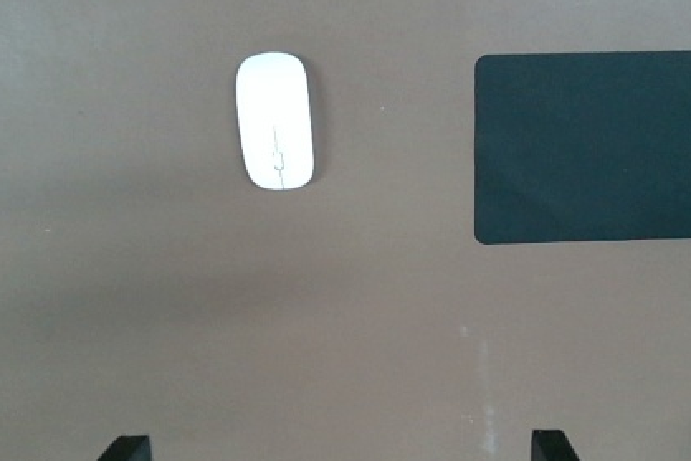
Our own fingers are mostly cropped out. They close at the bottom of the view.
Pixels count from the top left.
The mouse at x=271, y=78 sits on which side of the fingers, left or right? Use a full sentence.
The mouse at x=271, y=78 lies to the gripper's left.

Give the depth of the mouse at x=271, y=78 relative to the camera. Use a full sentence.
In this image, the depth of the mouse at x=271, y=78 is roughly 523 millimeters.

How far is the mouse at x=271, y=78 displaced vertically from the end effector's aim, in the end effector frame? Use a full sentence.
Relative to where the jaws point in the wrist view, the mouse at x=271, y=78 is 131 millimeters up.

